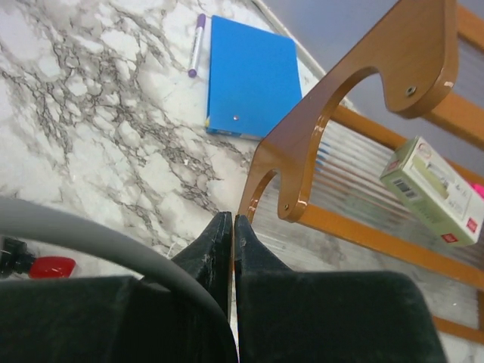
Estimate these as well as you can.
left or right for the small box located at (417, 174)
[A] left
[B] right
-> [B] right
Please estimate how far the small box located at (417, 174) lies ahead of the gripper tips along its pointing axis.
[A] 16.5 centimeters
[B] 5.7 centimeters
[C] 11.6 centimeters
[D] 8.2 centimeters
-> [C] 11.6 centimeters
